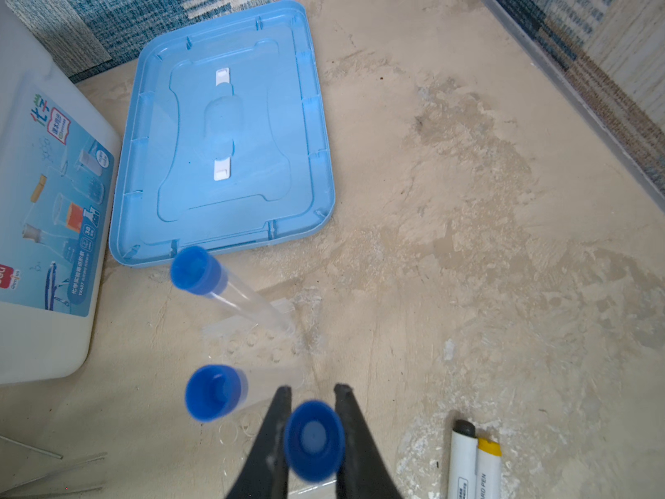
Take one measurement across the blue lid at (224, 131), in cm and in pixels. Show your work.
Actual size ≈ 24.9 cm
Edges: (122, 149), (323, 114)
Size in pixels = √((323 - 122)² + (149 - 114)²) = 204 px
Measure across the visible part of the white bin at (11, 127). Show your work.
Actual size ≈ 28.5 cm
Edges: (19, 21), (19, 381)
Size in pixels = 381 - 21 = 360 px
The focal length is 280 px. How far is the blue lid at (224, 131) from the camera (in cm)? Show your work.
Depth = focal length · actual size / size in pixels = 280 · 24.9 / 204 = 34.2 cm
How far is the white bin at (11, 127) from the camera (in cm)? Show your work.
Depth = focal length · actual size / size in pixels = 280 · 28.5 / 360 = 22.2 cm
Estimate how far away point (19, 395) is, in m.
0.275
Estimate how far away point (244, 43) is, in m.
0.388
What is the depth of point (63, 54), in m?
0.436
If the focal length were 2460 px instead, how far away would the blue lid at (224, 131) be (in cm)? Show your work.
Depth = focal length · actual size / size in pixels = 2460 · 24.9 / 204 = 300.3 cm
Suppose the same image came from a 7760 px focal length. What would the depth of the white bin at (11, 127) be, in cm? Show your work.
Depth = focal length · actual size / size in pixels = 7760 · 28.5 / 360 = 614.3 cm
